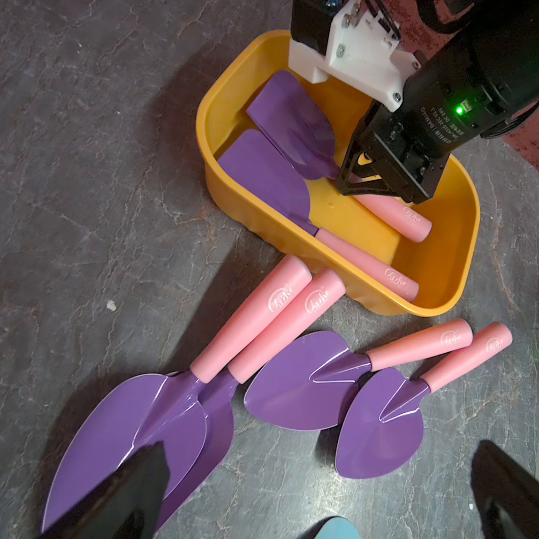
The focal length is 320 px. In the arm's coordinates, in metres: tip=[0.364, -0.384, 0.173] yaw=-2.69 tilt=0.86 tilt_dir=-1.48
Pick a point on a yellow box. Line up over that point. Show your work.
Yellow box: at (449, 263)
Going straight down, the gripper lands at: (237, 418)
Offset right in the picture ~ 0.178 m
Offset up in the picture ~ 0.122 m
Picture right, in the arm's axes = (cos(yaw), sin(yaw)) = (cos(-2.69), sin(-2.69)) = (-0.900, -0.436)
Picture up, in the arm's axes = (-sin(yaw), cos(yaw)) = (0.436, -0.900)
Move = offset right * picture right + offset up * picture up = 0.178 * (-0.900, -0.436) + 0.122 * (0.436, -0.900) = (-0.107, -0.187) m
Goal = tip + move = (0.364, -0.384) + (-0.107, -0.187) = (0.257, -0.571) m
Distance to move = sqrt((-0.107)**2 + (-0.187)**2) = 0.215 m
Lined up to begin with (within 0.02 m)? 0.215 >= 0.02, so no
